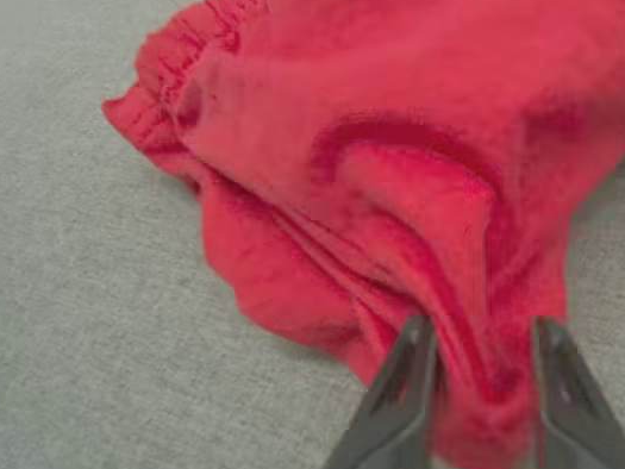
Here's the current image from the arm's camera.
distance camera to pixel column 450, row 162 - 4 inches.
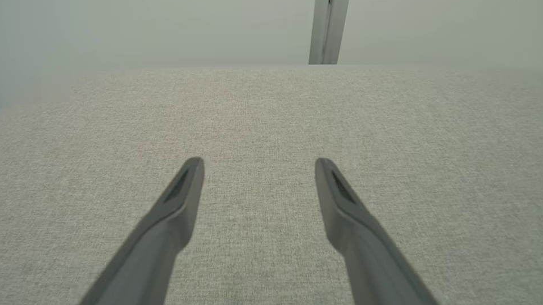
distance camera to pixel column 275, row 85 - 14 inches.
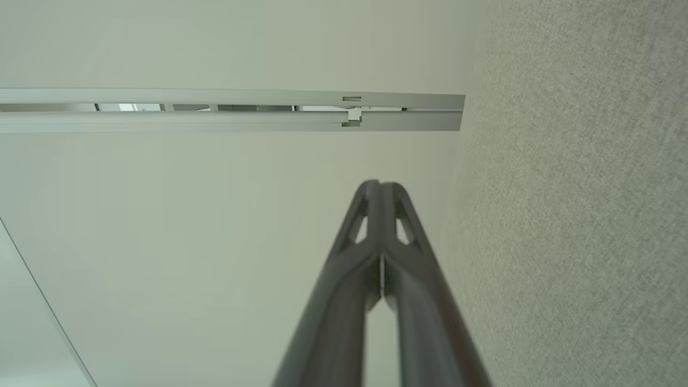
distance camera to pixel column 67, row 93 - 24 inches.
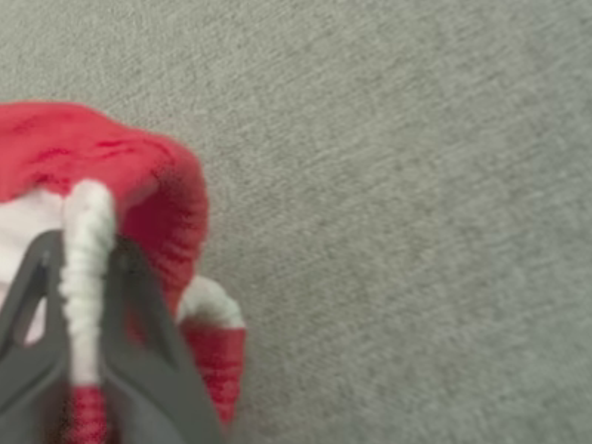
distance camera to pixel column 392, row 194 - 5 inches.
